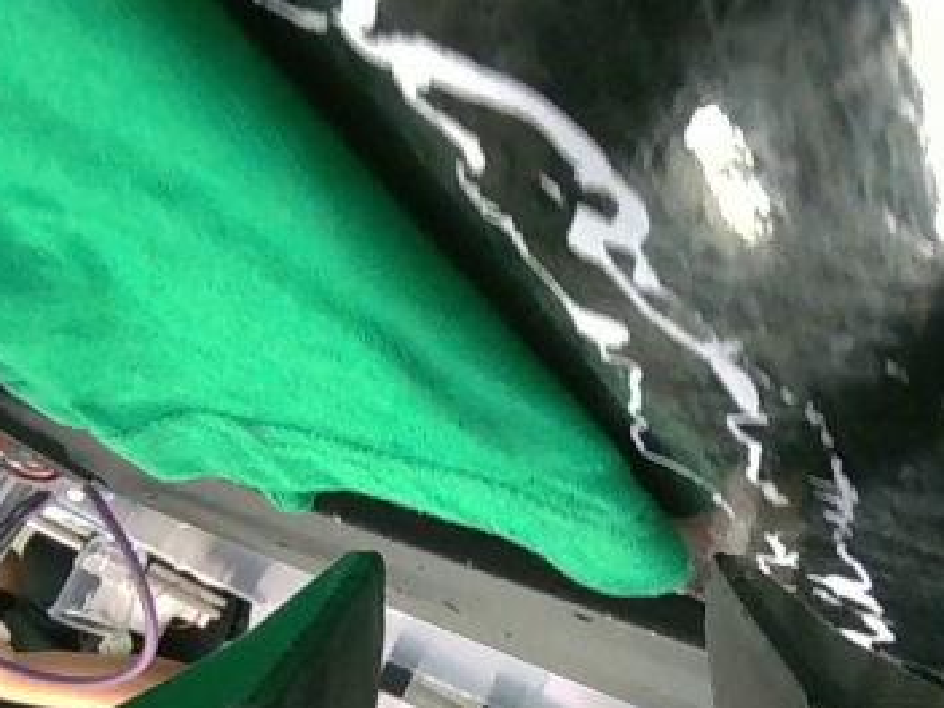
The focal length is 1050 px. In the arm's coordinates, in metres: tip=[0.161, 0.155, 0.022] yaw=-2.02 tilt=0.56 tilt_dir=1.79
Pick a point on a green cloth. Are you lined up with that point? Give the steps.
Green cloth: pixel (12, 186)
Going straight down, the gripper lands at: (578, 503)
Offset right in the picture ≈ -0.082 m
Offset up in the picture ≈ 0.030 m
Picture right, in the arm's axes = (cos(yaw), sin(yaw)) = (cos(-2.02), sin(-2.02)) = (-0.434, -0.901)
Picture up, in the arm's axes = (-sin(yaw), cos(yaw)) = (0.901, -0.434)
Move = offset right × picture right + offset up × picture up = -0.082 × (-0.434, -0.901) + 0.030 × (0.901, -0.434) = (0.063, 0.061) m
Target = tip + move = (0.161, 0.155) + (0.063, 0.061) = (0.224, 0.216) m
Length of the move = √(0.063² + 0.061²) = 0.088 m
Lined up (within 0.02 m)? 0.088 ≥ 0.02, so no
